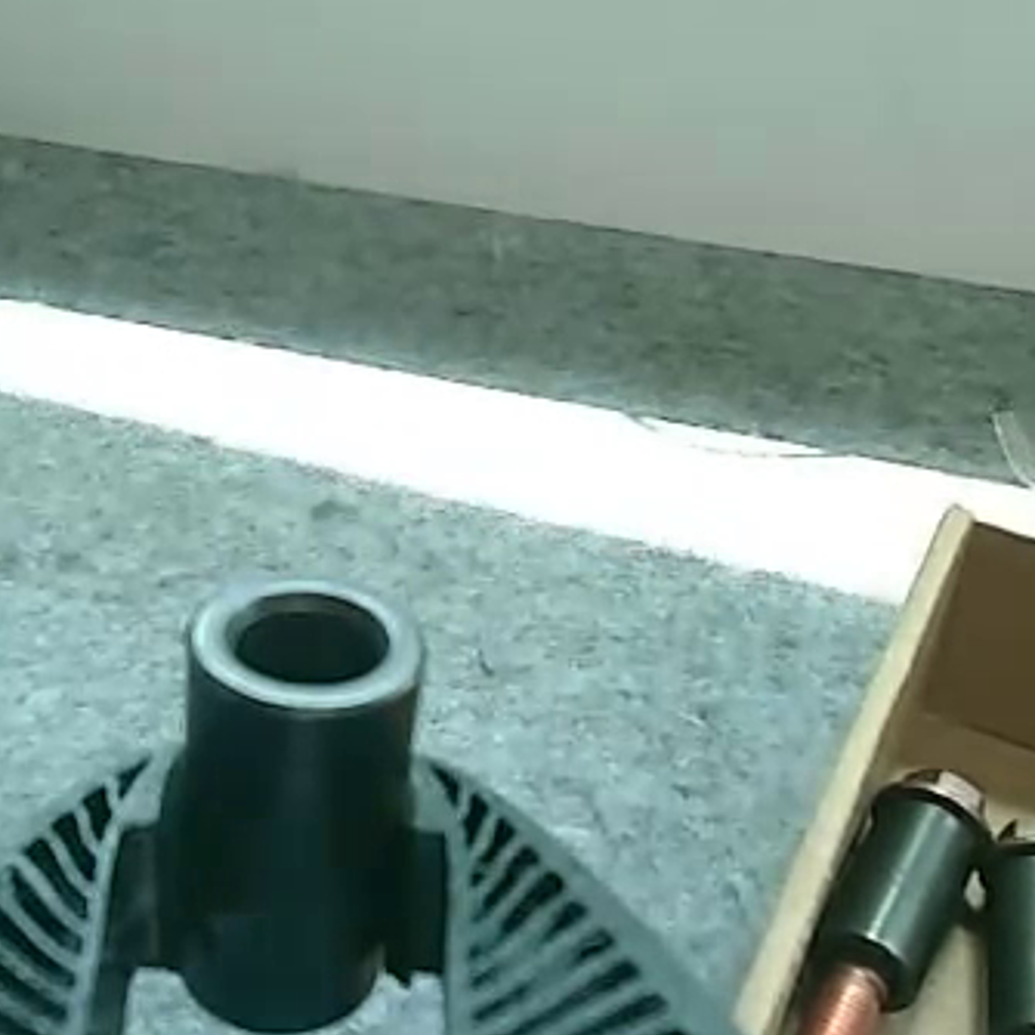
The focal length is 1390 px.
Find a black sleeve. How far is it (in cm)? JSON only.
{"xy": [295, 798], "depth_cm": 11.0}
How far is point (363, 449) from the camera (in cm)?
36.6
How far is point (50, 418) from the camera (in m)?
0.376
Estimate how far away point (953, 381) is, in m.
0.395
